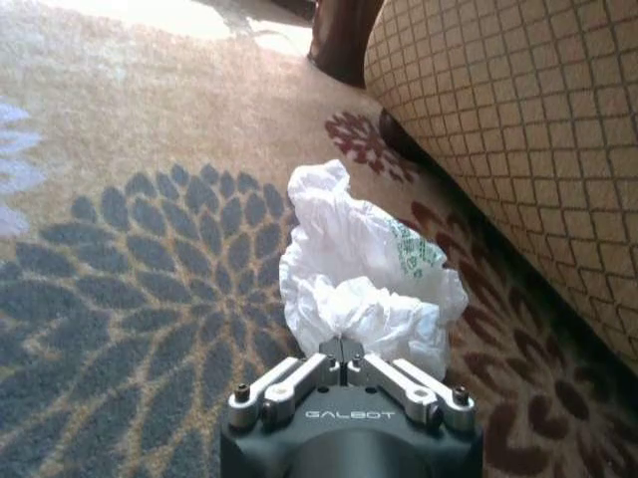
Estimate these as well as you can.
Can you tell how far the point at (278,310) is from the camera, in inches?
12.8 inches
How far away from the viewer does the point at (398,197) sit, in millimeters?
548 millimeters
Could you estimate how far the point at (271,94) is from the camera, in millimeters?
657 millimeters
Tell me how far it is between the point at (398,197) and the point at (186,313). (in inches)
14.7 inches
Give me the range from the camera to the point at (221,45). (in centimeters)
74.9 centimeters
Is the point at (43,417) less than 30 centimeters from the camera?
yes
